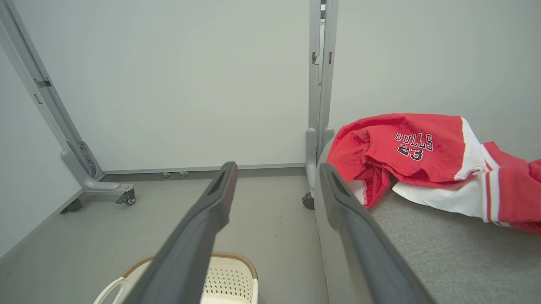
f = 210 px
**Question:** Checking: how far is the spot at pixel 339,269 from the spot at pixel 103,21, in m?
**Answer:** 0.943 m or so.

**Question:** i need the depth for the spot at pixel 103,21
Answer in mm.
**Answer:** The spot at pixel 103,21 sits about 642 mm away.

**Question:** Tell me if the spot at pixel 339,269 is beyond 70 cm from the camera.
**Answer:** nope

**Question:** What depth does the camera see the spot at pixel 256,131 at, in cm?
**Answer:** Approximately 82.3 cm.

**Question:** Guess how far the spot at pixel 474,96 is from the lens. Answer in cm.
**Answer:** It's about 71.4 cm away.

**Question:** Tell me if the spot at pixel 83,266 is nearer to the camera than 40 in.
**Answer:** yep

